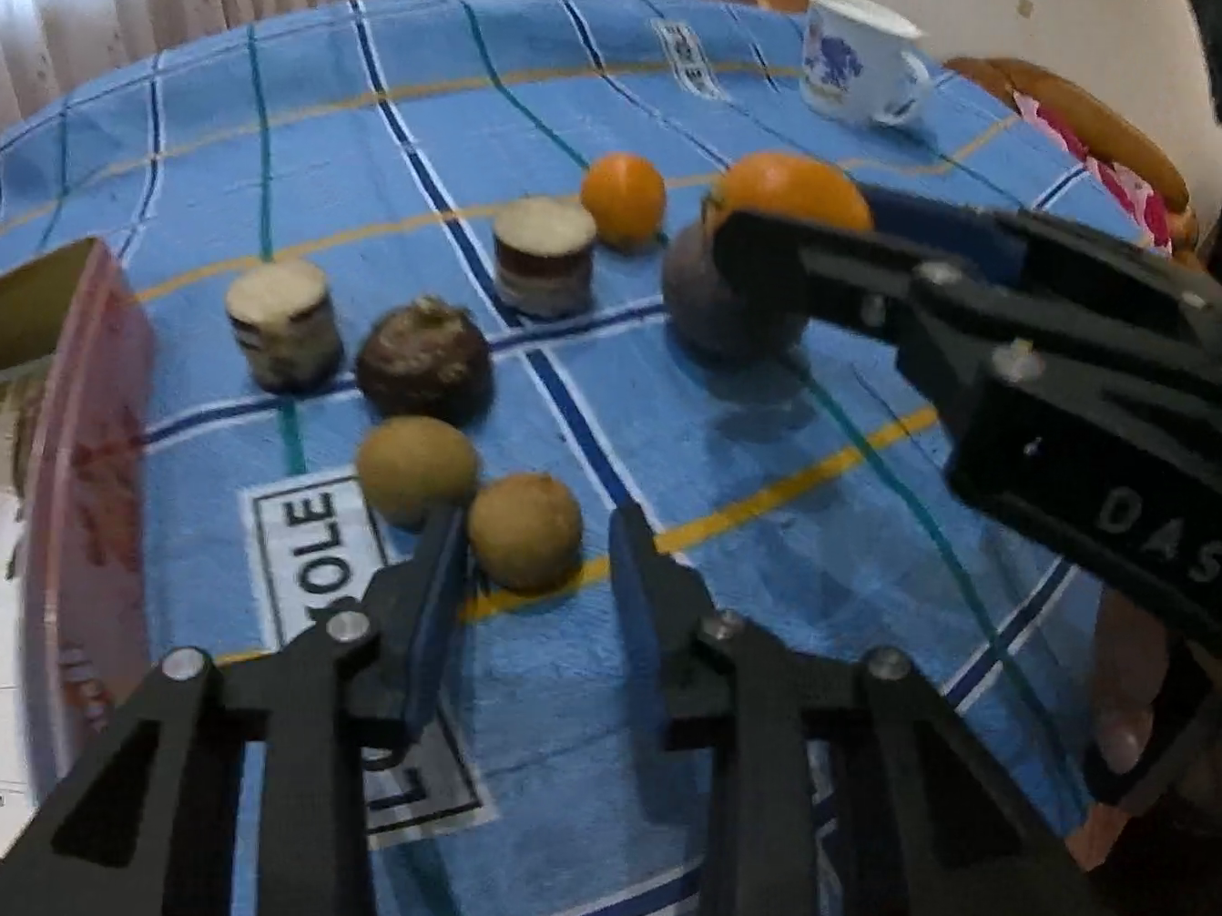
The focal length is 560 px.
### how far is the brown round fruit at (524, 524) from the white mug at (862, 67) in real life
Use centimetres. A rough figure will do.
42 cm.

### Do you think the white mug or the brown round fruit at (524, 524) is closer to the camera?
The brown round fruit.

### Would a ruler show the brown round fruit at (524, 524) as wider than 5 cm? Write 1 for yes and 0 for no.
0

